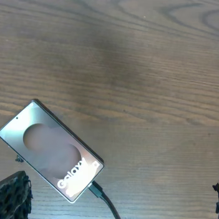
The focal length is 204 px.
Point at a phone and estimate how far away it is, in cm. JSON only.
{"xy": [50, 151], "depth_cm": 32.8}
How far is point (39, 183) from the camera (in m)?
0.322
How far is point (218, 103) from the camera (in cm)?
42.2
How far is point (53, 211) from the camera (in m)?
0.317
